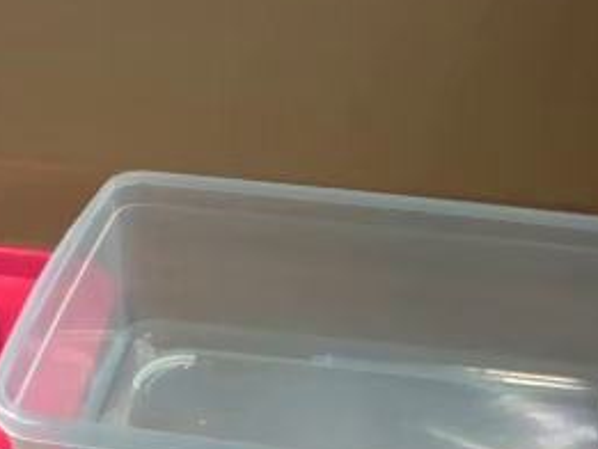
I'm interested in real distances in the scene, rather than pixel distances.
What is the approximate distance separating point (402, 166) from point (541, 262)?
0.267m

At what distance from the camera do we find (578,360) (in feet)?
1.316

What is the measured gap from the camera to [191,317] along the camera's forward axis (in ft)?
1.301

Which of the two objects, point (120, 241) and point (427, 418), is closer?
point (120, 241)

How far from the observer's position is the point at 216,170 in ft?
2.059

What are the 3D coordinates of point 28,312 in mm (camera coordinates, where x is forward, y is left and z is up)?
(254, 95, -31)

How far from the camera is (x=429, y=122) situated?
610mm

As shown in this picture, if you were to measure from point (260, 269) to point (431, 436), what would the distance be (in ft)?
0.378

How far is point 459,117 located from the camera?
609 mm

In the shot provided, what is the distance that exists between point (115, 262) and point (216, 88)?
28.0 cm

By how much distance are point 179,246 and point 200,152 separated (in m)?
0.260

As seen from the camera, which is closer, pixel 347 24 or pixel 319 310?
pixel 319 310

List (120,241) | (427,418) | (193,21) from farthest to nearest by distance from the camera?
(193,21) > (427,418) > (120,241)

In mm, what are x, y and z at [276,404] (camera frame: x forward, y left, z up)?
(374, 12, -89)

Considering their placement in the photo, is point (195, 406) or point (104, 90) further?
point (104, 90)

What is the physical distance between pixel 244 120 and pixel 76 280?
341 millimetres

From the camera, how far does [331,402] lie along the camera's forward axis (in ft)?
1.246

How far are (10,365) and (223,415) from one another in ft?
0.499

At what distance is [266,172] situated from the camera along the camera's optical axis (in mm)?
629

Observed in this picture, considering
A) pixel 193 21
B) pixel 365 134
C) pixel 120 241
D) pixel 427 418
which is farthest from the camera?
pixel 365 134

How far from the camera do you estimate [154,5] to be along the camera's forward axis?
22.07 inches

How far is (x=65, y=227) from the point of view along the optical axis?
0.521 m

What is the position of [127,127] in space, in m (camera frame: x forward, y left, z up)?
(0.607, 0.144, 0.081)
